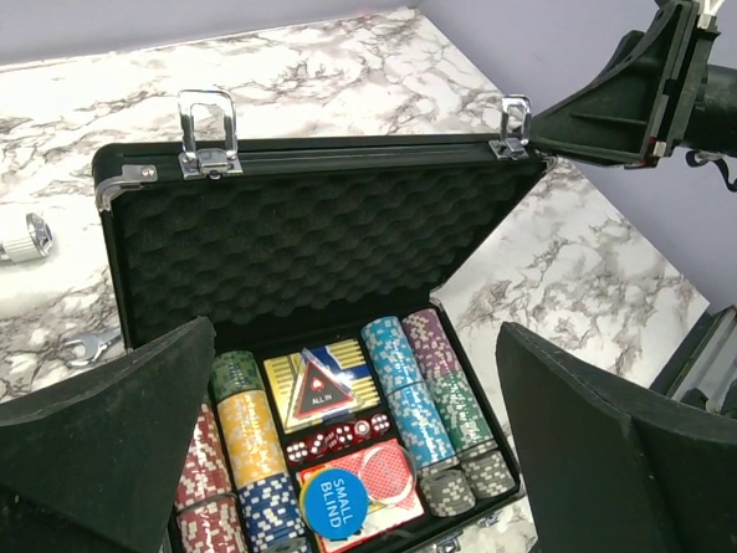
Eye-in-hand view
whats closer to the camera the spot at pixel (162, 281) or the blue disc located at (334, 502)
the spot at pixel (162, 281)
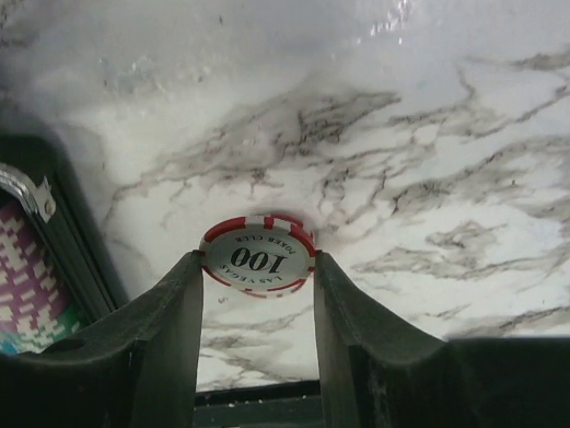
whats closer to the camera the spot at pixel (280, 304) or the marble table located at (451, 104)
the marble table located at (451, 104)
